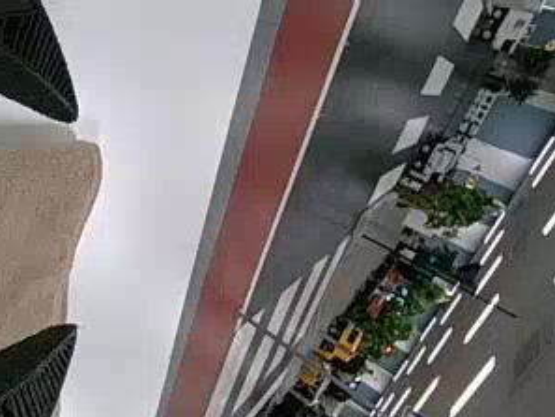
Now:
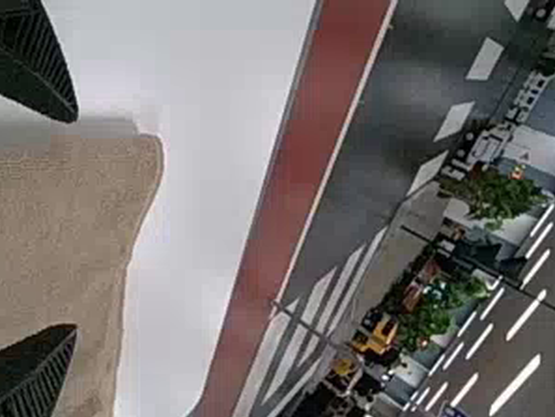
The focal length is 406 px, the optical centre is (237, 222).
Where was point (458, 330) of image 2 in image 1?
[420, 335]
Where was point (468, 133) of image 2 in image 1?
[424, 146]
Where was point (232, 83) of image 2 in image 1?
[172, 91]
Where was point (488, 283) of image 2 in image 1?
[447, 289]
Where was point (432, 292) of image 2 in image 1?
[395, 299]
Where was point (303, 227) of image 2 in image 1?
[267, 237]
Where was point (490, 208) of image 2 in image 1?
[447, 217]
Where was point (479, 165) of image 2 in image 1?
[435, 176]
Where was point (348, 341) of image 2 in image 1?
[315, 350]
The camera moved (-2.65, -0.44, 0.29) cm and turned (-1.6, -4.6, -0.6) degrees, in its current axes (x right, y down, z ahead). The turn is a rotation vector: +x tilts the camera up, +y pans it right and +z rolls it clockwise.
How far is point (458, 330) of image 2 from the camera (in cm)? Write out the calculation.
Same point in image 1: (420, 335)
Lens distortion: small
Without the rotation = (420, 335) rotated by (1.6, 4.6, 0.6) degrees = (458, 329)
Shift in y = 329 - 330 = -1 px, too small to triangulate
Estimated depth ≈ 1329.4 cm
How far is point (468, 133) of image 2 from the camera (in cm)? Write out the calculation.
Same point in image 1: (424, 146)
Lens distortion: small
Without the rotation = (424, 146) rotated by (1.6, 4.6, 0.6) degrees = (467, 133)
Shift in x = 467 - 468 = -1 px, too small to triangulate
Estimated depth ≈ 849.3 cm
